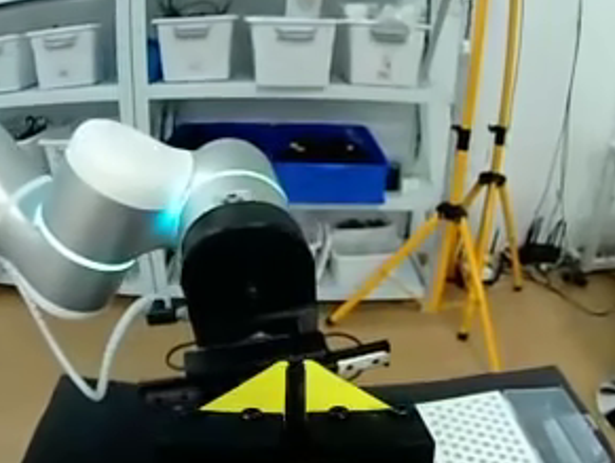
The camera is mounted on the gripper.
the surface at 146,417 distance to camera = 18.6 inches.
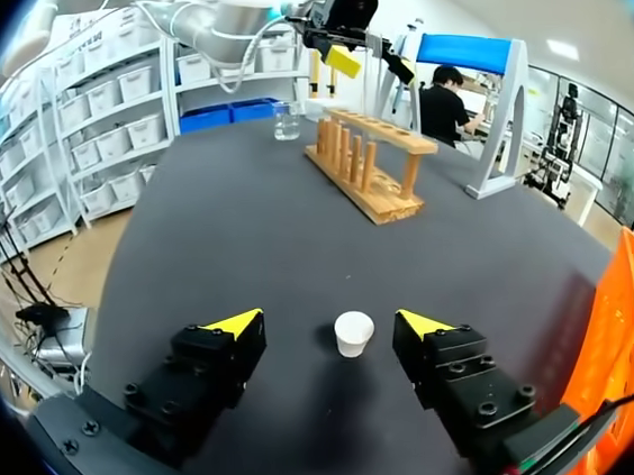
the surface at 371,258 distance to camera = 7.9 inches.
